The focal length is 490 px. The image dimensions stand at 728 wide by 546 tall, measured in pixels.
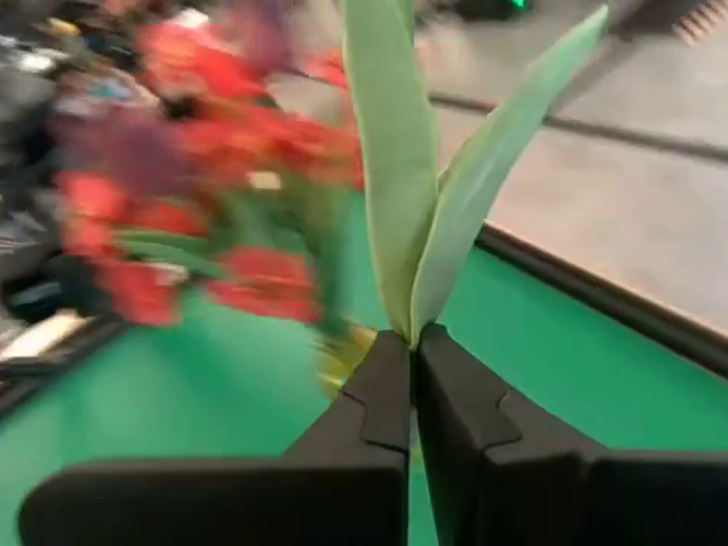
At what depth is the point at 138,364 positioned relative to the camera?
1.988 ft

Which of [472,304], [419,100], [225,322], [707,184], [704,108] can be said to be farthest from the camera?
[704,108]

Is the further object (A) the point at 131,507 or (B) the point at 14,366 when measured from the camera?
(B) the point at 14,366

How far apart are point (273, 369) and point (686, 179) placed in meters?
1.644

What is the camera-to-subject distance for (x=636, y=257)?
4.873 ft

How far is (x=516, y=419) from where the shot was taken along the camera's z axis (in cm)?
6.6

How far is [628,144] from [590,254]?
0.576 meters

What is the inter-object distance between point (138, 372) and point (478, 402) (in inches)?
24.04

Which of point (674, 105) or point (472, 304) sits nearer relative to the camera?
point (472, 304)

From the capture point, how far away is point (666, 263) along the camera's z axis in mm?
1433

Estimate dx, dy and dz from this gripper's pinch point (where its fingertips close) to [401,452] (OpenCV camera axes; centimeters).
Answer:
(-0.3, 0.3, -5.1)

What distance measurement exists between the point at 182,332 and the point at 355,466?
63.1cm

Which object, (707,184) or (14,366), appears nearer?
(14,366)

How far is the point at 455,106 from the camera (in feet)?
8.347

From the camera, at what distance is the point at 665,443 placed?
0.325m

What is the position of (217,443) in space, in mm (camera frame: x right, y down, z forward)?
(-142, 164, 471)

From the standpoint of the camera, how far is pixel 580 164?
73.42 inches

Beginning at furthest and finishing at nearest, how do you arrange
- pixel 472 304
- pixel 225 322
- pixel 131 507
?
pixel 225 322, pixel 472 304, pixel 131 507

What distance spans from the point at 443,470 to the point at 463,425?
0.58 inches

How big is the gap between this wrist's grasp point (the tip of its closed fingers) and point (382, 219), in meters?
0.030

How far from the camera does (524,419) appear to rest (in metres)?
0.066

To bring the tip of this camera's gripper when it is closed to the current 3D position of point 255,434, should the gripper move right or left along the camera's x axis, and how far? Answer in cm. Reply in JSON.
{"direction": "left", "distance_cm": 11.0}

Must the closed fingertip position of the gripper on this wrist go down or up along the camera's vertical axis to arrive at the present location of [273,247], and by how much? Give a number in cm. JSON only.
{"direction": "up", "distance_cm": 2.8}

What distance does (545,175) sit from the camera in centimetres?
190.1

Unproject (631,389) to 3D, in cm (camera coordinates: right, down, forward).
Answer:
(19.2, 8.3, 35.7)

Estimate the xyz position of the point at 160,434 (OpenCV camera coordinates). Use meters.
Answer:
(-0.214, 0.169, 0.509)

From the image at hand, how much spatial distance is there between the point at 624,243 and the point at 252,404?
140.9 cm
